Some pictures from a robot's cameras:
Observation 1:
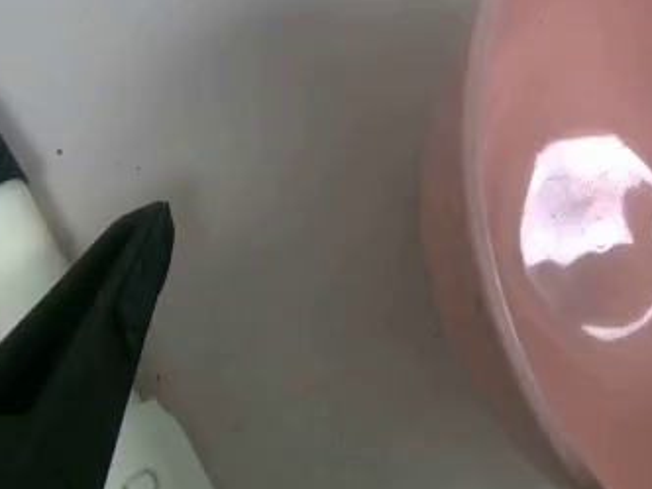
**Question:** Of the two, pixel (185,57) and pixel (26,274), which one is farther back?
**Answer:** pixel (185,57)

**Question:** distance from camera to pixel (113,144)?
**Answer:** 16.5 cm

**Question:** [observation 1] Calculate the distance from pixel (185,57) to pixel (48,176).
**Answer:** 4.6 cm

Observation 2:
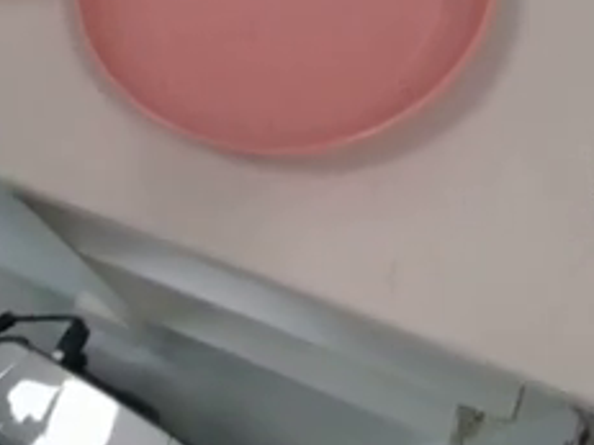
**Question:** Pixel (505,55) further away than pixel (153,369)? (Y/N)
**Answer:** N

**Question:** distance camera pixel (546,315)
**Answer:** 30.4 cm

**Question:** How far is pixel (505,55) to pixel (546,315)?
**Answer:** 10.4 cm

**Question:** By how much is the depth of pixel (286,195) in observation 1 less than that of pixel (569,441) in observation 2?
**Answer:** 27.1 cm

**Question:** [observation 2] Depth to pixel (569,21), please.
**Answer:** 34.0 cm

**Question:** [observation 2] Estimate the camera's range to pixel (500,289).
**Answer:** 30.7 cm

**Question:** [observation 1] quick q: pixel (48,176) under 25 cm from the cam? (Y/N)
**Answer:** Y

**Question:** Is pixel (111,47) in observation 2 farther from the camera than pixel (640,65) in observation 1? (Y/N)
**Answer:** Y

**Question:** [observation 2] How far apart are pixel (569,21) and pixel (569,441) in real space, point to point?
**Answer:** 21.9 cm

